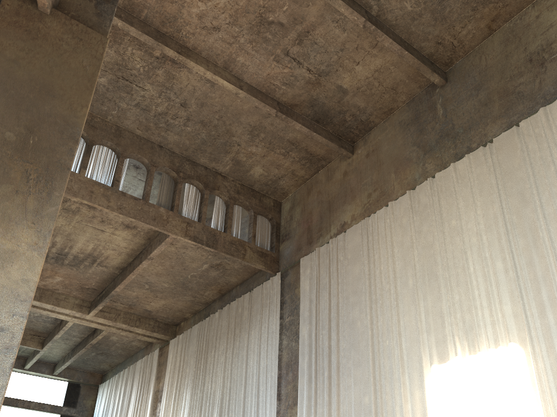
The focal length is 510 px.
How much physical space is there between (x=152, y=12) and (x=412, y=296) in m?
8.37

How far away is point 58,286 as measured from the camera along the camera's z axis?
1809cm

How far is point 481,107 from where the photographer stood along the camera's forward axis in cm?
1129

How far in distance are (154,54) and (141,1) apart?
4.39ft

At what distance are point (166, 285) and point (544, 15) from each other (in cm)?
1333

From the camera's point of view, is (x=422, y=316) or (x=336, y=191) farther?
(x=336, y=191)

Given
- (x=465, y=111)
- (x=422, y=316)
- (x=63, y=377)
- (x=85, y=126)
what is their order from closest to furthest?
(x=422, y=316) < (x=465, y=111) < (x=85, y=126) < (x=63, y=377)

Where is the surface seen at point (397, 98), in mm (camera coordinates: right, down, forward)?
(3055, -2783, 13474)

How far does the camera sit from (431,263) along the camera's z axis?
10.4 metres

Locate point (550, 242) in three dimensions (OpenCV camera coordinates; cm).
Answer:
(451, 57, 840)

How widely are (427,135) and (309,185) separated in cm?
463

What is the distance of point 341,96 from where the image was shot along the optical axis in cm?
1349

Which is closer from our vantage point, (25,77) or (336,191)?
(25,77)

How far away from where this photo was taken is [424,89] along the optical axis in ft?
43.3

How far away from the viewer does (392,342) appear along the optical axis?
10363 mm

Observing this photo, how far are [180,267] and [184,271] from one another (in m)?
0.28

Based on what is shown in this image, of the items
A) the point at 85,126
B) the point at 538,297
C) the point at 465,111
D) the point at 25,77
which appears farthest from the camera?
the point at 85,126

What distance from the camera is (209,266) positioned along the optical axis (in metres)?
16.5

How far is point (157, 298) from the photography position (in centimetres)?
1863

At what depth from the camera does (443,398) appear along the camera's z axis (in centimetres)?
885

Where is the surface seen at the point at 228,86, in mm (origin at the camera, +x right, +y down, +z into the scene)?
(-1232, -2949, 12867)

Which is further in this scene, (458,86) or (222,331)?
(222,331)

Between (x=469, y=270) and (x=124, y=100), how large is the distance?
9.67 metres
